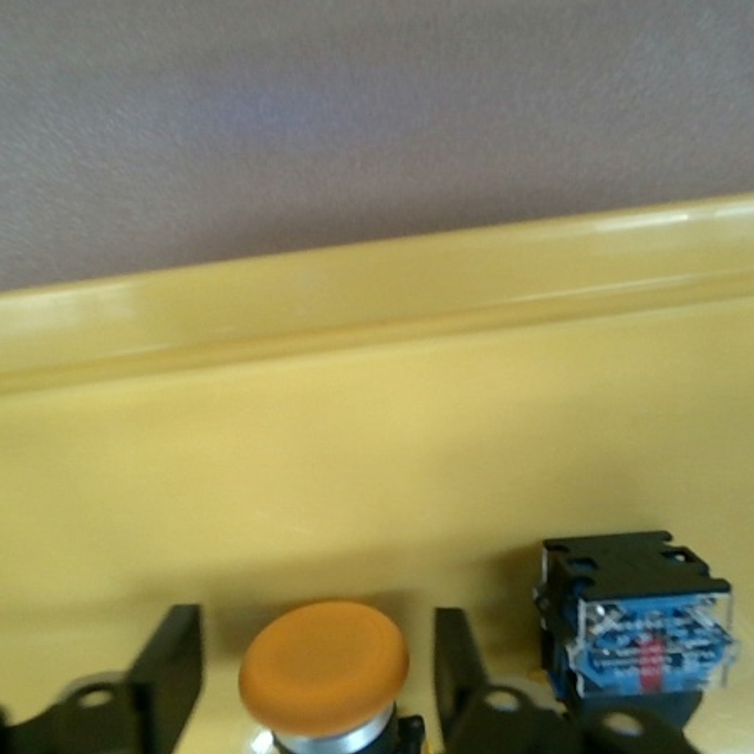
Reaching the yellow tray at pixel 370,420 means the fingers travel 0 inches right, 2 inches up and 0 inches back.
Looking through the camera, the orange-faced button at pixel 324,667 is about 6 inches away.
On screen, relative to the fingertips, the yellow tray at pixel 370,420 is higher.
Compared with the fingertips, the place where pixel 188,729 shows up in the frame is lower.
